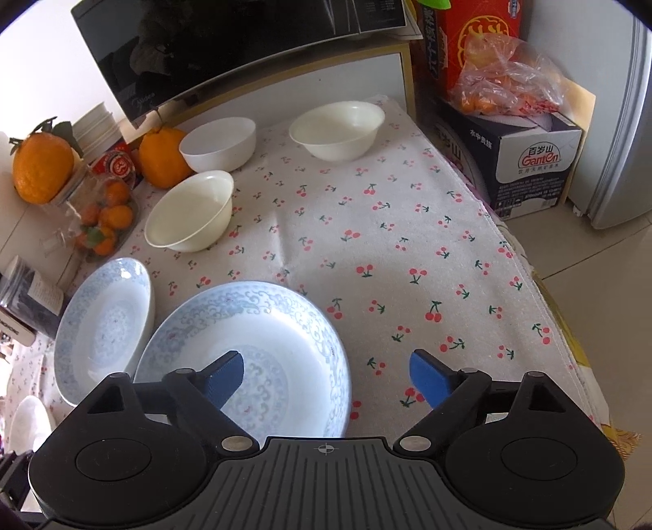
> Roughly how far is the spot at pixel [464, 129] from the spot at pixel [449, 328] in the actual scene?
Estimated: 51.6 centimeters.
> Compute the depth of the spot at pixel [269, 481] in camera coordinates.
Roughly 4.6 centimeters.
> By what amount is the spot at pixel [464, 129] deeper than the spot at pixel [421, 177]?
23.3 centimeters, approximately.
> how far the spot at pixel [388, 107] from the spot at pixel [269, 481]
Roughly 47.4 centimeters.
> What's the camera depth reading for the spot at pixel [328, 263]?
Around 26.7 centimeters.
> What's the 3D distance the spot at pixel [421, 177] to the spot at pixel [328, 263]?
Close to 14.1 centimeters.
> Give me the range from the camera to the spot at pixel [449, 328].
I'd estimate 21.0 centimeters.
